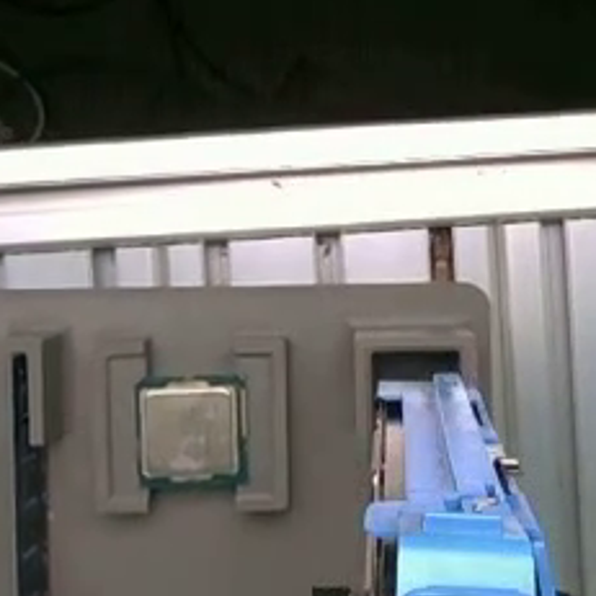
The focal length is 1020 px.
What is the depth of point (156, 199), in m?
0.362
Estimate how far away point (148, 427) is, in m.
0.344
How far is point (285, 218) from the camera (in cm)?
36.3
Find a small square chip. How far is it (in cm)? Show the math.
Position in the image: (192, 419)
Edge pixels: (190, 377), (190, 483)
Apparent span = 483 - 377 = 106 px
Actual span ≈ 3.6 cm
Distance = focal length * actual span / apparent span = 1020 * 3.6 / 106 = 34.6 cm
